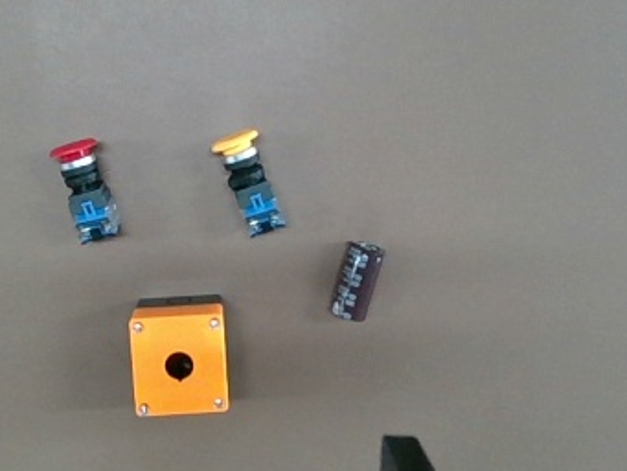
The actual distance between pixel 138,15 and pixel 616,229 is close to 44.0 cm.
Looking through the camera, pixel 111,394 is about 60.4 cm away.
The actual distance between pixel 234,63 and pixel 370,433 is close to 34.0 cm.
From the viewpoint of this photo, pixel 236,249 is 59.7 cm away.
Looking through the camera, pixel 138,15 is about 55.2 cm away.
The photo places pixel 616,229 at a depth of 64.0 cm.
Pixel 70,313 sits 58.7 cm from the camera.
